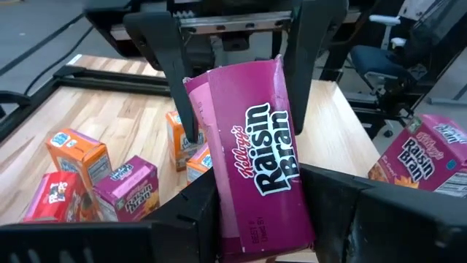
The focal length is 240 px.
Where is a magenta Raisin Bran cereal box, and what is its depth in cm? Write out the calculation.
Pixel: (255, 147)
Edge pixels: (213, 168), (296, 151)
Apparent size = sqrt((296 - 213)^2 + (168 - 151)^2) = 85 px
Real size: about 3.1 cm
Depth = focal length * real size / apparent size = 240 * 3.1 / 85 = 8.8 cm
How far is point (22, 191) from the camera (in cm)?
40.3
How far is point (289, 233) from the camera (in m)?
0.079
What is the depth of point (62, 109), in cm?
56.8
